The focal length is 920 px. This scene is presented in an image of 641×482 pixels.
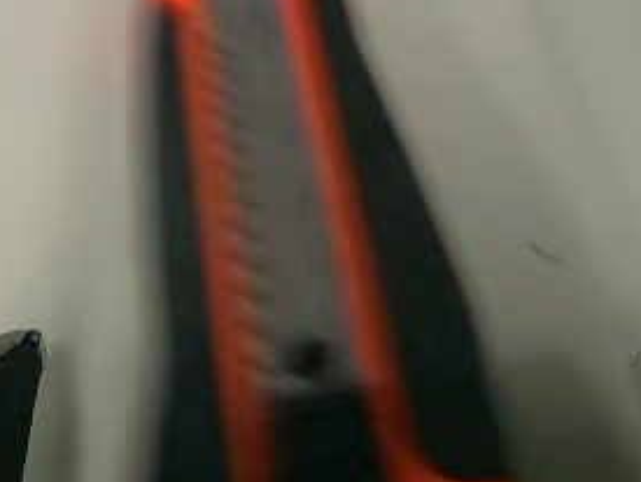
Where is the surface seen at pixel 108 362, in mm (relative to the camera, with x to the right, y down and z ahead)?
(-26, 15, 109)

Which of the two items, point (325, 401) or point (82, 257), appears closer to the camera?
point (325, 401)

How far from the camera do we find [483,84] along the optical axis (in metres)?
0.132

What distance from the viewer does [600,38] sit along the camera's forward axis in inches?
5.31

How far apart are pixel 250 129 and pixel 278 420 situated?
0.039 meters

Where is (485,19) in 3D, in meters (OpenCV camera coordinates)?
(0.024, -0.032, 0.138)

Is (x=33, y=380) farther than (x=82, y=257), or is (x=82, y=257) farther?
(x=82, y=257)

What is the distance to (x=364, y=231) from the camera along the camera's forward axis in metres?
0.100

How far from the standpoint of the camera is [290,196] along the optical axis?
104mm

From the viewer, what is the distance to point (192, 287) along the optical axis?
100mm

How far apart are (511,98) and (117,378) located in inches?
2.58

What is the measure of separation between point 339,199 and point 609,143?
4.3 centimetres

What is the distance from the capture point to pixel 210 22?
0.121 metres

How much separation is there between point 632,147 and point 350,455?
0.063m

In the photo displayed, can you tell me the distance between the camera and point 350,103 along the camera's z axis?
0.111 m

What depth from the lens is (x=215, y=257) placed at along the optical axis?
0.332 feet

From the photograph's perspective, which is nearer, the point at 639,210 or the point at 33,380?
the point at 33,380

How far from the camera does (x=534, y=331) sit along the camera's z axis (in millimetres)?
110

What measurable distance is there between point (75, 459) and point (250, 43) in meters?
0.056

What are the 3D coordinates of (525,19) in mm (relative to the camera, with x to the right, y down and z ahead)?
(30, -32, 138)
